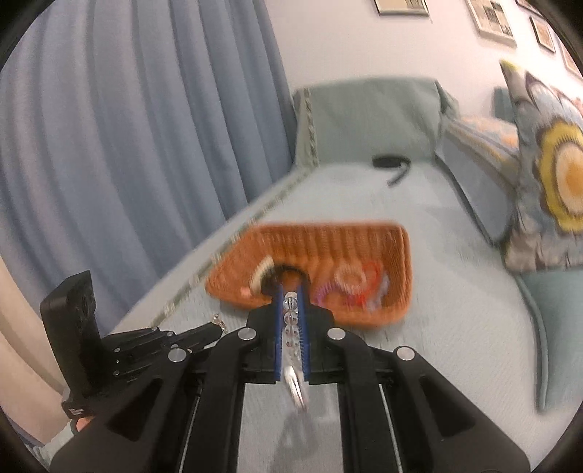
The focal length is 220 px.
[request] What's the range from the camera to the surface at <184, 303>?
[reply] roughly 39.3 cm
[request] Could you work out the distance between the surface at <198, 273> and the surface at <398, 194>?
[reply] roughly 59.2 cm
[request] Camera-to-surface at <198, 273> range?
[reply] roughly 47.4 cm
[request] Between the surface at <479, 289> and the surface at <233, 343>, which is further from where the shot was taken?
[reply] the surface at <479, 289>
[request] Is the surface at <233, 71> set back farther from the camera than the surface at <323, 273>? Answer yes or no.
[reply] yes
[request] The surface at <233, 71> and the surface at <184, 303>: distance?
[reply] roughly 86.8 cm
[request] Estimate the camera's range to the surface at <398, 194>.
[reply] roughly 61.4 cm
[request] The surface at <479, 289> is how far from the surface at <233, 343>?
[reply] roughly 38.5 cm
